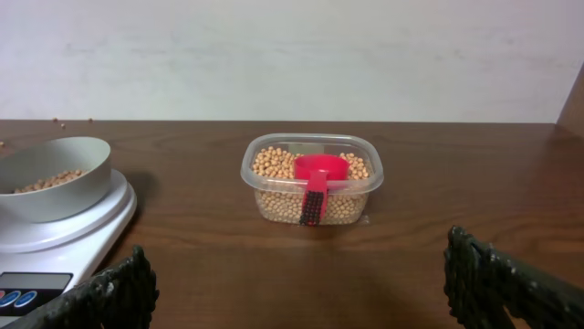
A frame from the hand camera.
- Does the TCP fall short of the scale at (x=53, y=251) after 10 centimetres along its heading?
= yes
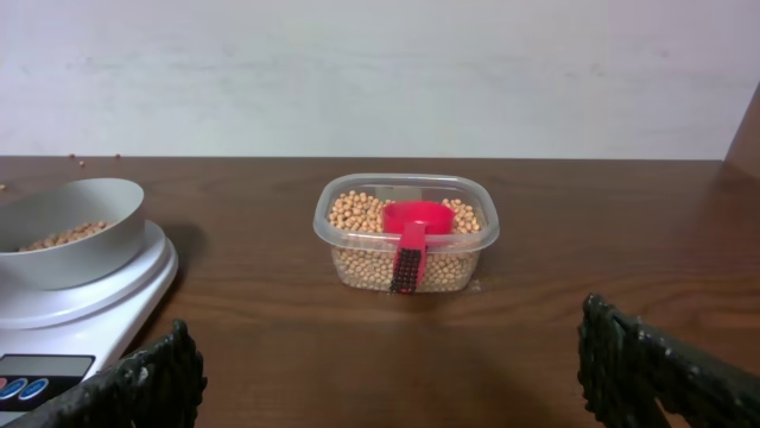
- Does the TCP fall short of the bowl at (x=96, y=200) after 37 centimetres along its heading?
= no
